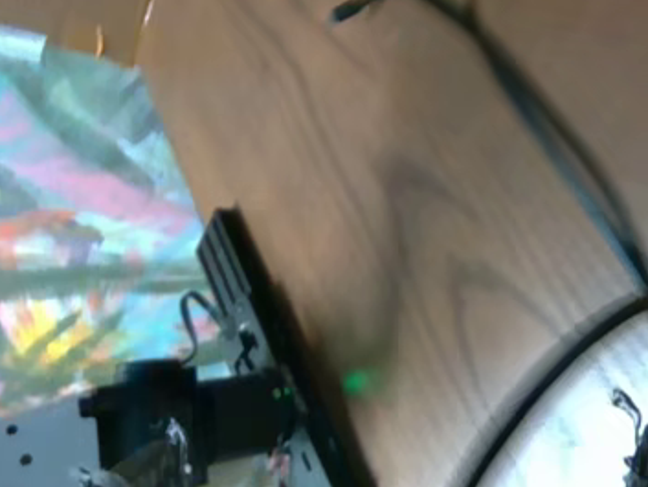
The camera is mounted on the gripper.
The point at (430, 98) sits 38.2 cm from the camera.
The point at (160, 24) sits 76.0 cm from the camera.
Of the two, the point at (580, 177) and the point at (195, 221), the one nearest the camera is the point at (580, 177).
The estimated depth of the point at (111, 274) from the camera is 113.7 cm.
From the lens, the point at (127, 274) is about 115.4 cm away.
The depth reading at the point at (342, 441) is 44.4 cm.
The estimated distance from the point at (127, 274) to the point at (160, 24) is 53.6 cm.
